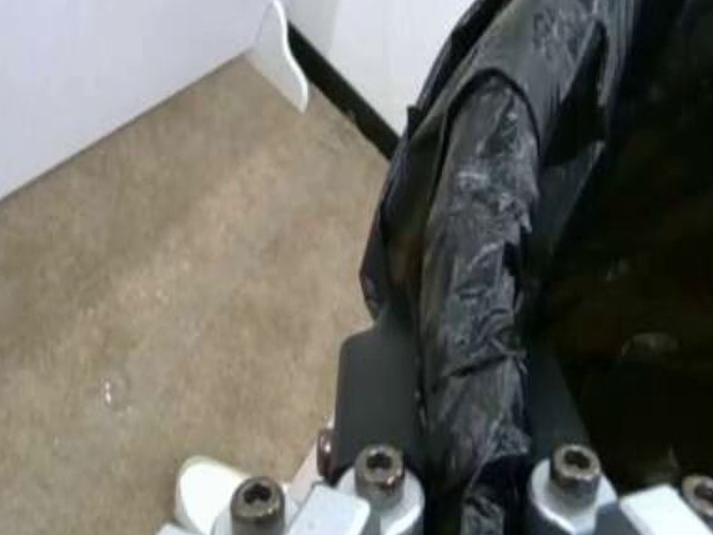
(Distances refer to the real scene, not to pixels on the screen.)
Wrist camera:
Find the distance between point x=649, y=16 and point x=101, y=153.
Roughly 81.9 cm.

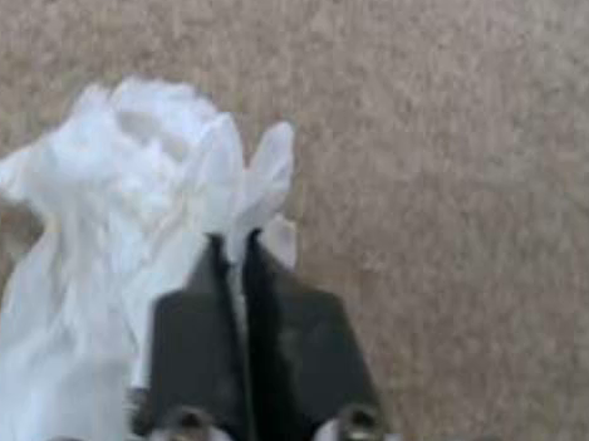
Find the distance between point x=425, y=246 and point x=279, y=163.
Roughly 4.1 cm.

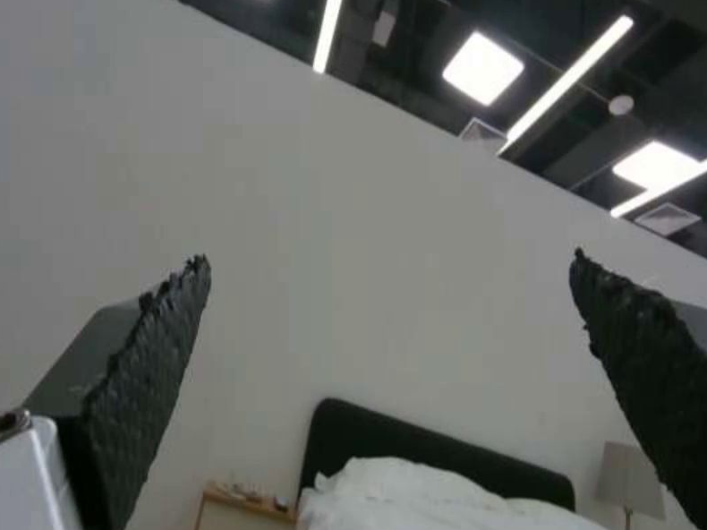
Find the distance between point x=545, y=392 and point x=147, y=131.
Roughly 237.4 cm.

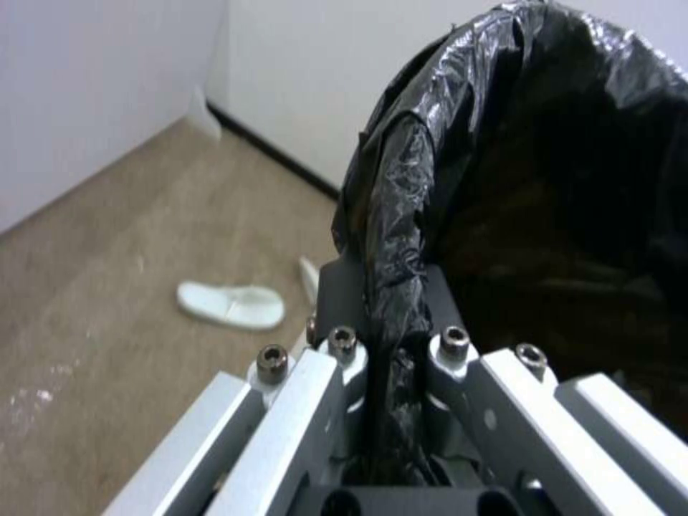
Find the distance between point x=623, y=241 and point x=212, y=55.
Roughly 145.9 cm.

